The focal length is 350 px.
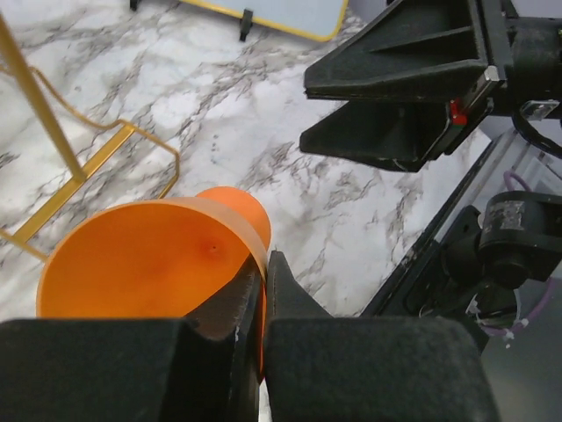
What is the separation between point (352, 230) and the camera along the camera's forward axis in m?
0.432

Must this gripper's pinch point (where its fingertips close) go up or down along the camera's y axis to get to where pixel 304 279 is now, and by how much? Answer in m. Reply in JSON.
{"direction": "down", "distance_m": 0.053}

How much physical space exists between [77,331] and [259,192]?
1.257ft

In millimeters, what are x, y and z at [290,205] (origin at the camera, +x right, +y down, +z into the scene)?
(8, -12, 421)

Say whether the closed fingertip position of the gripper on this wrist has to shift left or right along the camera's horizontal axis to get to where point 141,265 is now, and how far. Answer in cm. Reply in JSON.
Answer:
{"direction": "left", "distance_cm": 5.4}

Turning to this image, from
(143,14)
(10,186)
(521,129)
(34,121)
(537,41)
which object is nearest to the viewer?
(537,41)

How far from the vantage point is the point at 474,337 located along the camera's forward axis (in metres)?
0.421

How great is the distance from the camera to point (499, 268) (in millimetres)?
339

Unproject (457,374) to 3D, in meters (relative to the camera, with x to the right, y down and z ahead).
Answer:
(0.016, 0.014, 0.031)

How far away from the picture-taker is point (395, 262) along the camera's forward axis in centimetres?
43.4

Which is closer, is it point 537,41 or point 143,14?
point 537,41

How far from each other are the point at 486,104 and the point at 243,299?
6.31 inches

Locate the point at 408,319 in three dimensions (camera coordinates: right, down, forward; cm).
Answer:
(1.2, 1.0, 3.4)

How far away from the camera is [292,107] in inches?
18.87

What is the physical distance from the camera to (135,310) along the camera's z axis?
14.5cm

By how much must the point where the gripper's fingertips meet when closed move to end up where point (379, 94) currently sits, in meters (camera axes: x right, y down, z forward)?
(0.054, -0.078, 0.018)

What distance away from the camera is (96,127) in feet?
1.269

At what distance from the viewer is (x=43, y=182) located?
13.75 inches

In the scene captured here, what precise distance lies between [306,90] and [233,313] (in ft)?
0.400

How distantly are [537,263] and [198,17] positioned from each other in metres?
0.523

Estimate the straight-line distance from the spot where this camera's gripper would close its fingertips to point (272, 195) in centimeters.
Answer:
27.4

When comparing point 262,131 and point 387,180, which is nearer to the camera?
point 262,131

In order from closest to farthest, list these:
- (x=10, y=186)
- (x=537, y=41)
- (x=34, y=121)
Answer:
(x=537, y=41) < (x=10, y=186) < (x=34, y=121)

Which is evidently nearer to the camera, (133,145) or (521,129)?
(521,129)

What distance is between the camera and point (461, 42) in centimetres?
16.2

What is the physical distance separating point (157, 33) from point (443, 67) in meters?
0.431

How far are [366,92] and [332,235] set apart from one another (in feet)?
0.884
